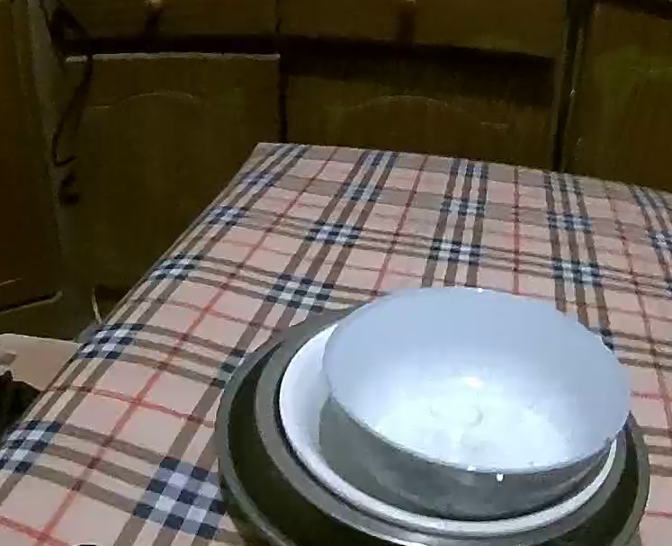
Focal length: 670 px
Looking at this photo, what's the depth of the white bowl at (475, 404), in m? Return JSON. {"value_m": 0.319}
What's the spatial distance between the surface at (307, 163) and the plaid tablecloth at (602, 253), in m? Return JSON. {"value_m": 0.313}
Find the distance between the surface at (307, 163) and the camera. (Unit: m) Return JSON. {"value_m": 0.699}
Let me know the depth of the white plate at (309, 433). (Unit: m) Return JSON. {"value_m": 0.269}
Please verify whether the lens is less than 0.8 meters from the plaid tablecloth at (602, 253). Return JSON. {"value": true}
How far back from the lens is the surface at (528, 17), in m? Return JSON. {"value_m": 0.769}
